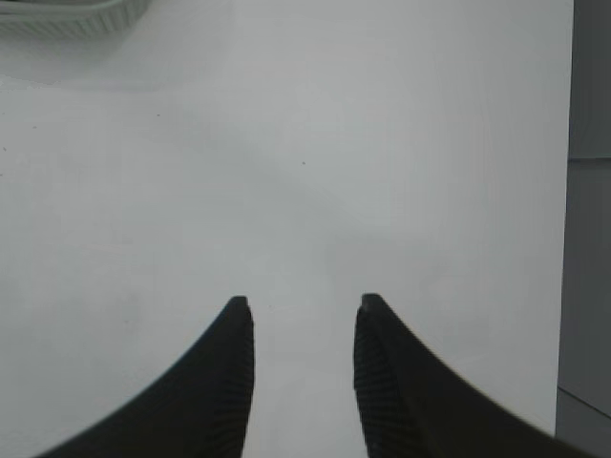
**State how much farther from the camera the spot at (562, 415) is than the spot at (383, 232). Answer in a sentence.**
Relative to the camera, the spot at (562, 415) is deeper than the spot at (383, 232) by 0.349 m.

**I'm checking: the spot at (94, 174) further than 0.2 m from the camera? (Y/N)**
Y

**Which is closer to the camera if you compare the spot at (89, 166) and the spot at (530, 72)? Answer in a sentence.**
The nearer to the camera, of the spot at (89, 166) and the spot at (530, 72), is the spot at (89, 166).

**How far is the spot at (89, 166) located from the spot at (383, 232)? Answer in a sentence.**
The straight-line distance between the spot at (89, 166) and the spot at (383, 232) is 0.207 m.

